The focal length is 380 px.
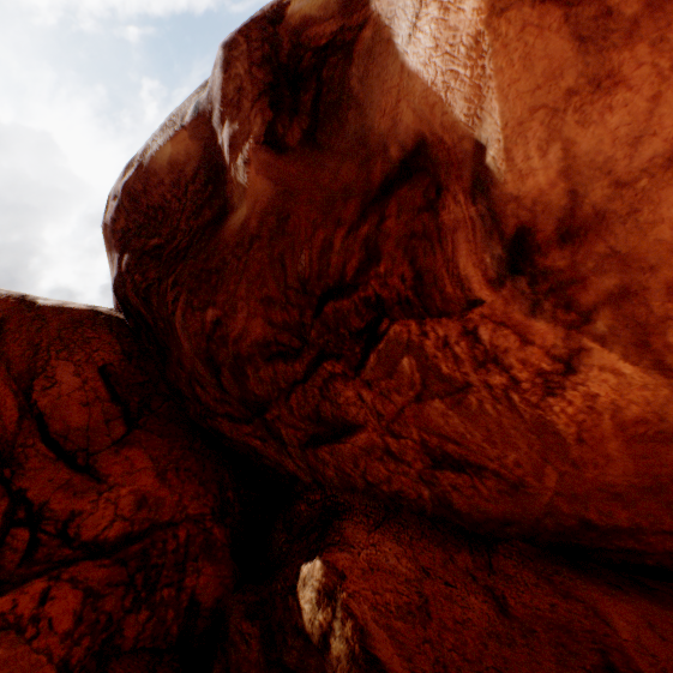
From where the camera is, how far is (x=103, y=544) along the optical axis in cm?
806

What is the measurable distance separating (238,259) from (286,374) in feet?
8.67

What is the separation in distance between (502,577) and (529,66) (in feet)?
24.3

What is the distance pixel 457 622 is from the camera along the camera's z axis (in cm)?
582

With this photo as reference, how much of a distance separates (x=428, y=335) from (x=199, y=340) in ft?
19.7

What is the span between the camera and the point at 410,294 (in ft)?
18.2

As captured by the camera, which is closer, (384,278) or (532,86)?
(532,86)

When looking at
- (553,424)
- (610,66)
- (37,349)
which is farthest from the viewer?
(37,349)

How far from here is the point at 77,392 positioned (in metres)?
9.83

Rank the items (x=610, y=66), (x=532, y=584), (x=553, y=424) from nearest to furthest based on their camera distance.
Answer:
(x=610, y=66) < (x=553, y=424) < (x=532, y=584)

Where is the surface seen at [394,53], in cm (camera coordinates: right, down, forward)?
(85, -416, 564)

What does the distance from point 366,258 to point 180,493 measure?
750cm

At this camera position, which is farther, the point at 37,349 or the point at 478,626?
the point at 37,349

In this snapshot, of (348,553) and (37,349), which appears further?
(37,349)

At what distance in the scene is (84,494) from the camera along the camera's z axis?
845cm

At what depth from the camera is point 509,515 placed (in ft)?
21.6

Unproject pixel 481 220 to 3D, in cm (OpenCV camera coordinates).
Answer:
(183, -146, 477)

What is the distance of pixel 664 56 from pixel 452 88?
6.91 feet

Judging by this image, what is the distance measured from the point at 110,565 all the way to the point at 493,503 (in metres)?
7.64

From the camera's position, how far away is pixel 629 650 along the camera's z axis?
5.10 metres

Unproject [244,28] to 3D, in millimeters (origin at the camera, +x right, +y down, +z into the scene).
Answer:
(-1857, -6248, 7913)

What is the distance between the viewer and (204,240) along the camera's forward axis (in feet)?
30.8

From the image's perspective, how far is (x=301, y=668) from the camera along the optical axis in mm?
5701
